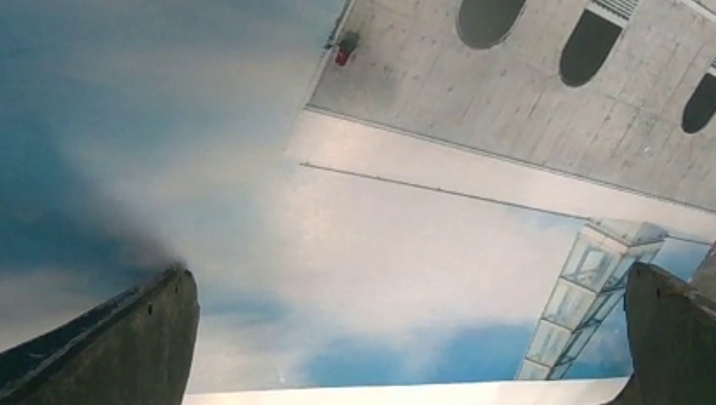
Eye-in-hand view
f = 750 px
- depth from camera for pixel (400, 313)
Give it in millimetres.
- about 193mm
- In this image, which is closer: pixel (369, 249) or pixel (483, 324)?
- pixel (369, 249)
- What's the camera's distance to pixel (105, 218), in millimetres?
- about 136mm
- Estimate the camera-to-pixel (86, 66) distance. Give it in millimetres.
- about 120mm
